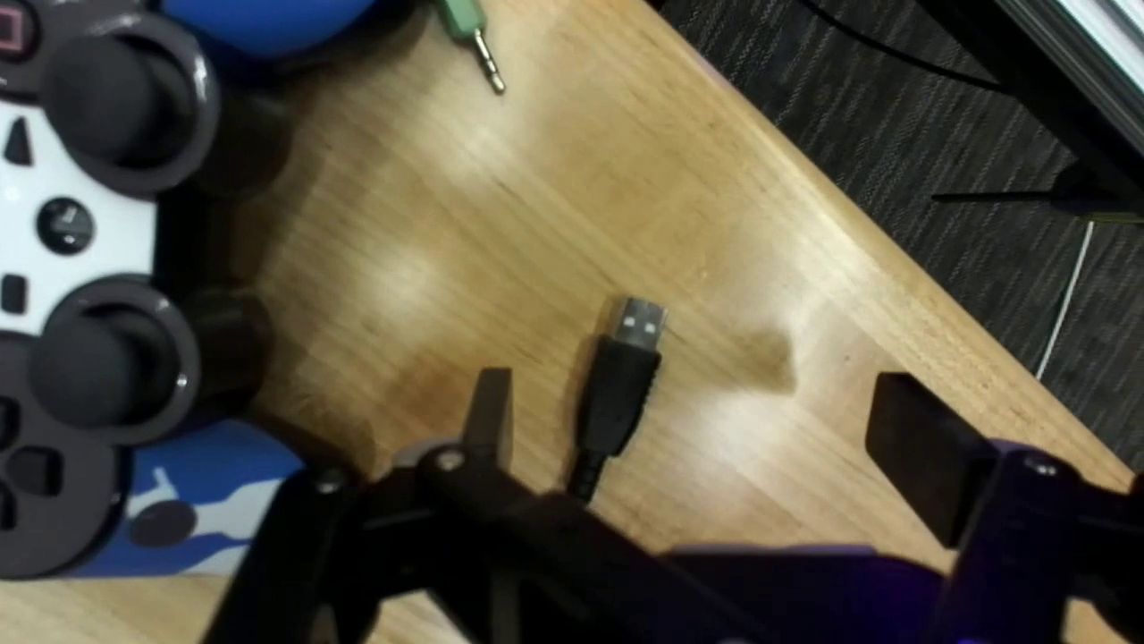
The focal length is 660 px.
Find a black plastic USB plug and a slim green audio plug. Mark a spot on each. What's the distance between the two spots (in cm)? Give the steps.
Black plastic USB plug: pixel (622, 384), depth ≈ 17.0 cm
Slim green audio plug: pixel (464, 27), depth ≈ 15.6 cm
Offset in the image plane ≈ 9.4 cm
Depth offset = 17.0 - 15.6 = 1.4 cm
Straight-line distance = √(offset in the image plane² + depth offset²) = √(9.4² + 1.4²) = 9.5 cm
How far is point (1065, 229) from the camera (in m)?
1.25
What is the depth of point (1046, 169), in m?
1.23
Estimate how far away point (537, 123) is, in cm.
16.7
